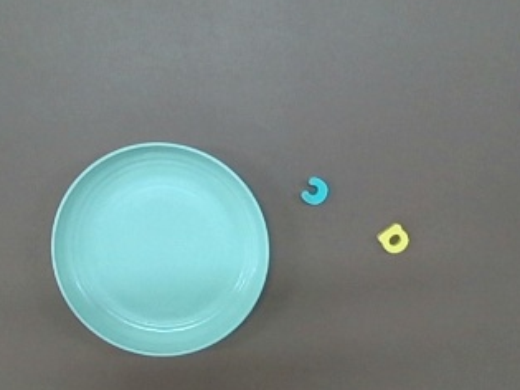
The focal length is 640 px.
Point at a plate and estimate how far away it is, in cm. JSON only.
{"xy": [157, 238], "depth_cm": 59.8}
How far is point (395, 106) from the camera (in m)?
0.581
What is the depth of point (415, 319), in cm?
62.6
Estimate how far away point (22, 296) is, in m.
0.616
